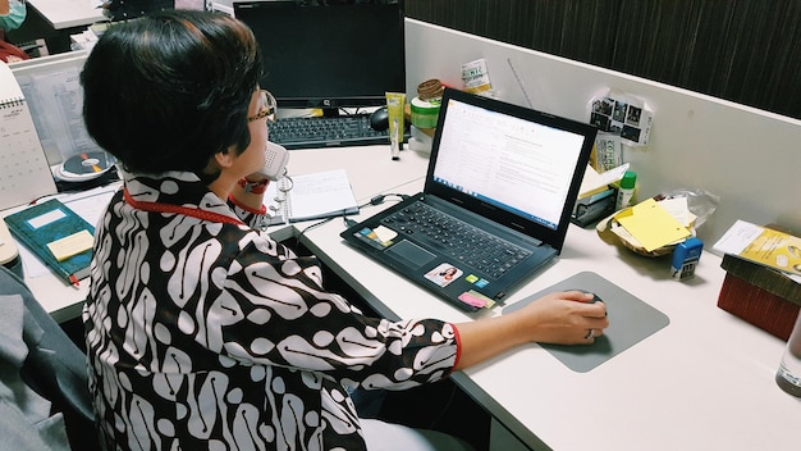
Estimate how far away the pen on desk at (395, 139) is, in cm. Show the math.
Endpoints: (395, 118), (394, 160)
Physical size ≈ 12.4 cm
Size in pixels = sqrt((395 - 394)^2 + (160 - 118)^2) = 42 px
Focal length ≈ 590 px
Depth = focal length * physical size / size in pixels = 590 * 12.4 / 42 = 174.2 cm
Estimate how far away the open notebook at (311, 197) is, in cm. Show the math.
Endpoints: (264, 203), (352, 190)
Physical size ≈ 22.9 cm
Size in pixels = sqrt((352 - 264)^2 + (203 - 190)^2) = 89 px
Depth = focal length * physical size / size in pixels = 590 * 22.9 / 89 = 151.8 cm
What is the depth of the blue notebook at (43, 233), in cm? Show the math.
Endpoints: (11, 214), (86, 277)
Physical size ≈ 22.5 cm
Size in pixels = sqrt((86 - 11)^2 + (277 - 214)^2) = 98 px
Depth = focal length * physical size / size in pixels = 590 * 22.5 / 98 = 135.5 cm
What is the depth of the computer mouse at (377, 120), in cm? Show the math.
Endpoints: (383, 106), (383, 131)
Physical size ≈ 8.0 cm
Size in pixels = 131 - 106 = 25 px
Depth = focal length * physical size / size in pixels = 590 * 8.0 / 25 = 188.8 cm
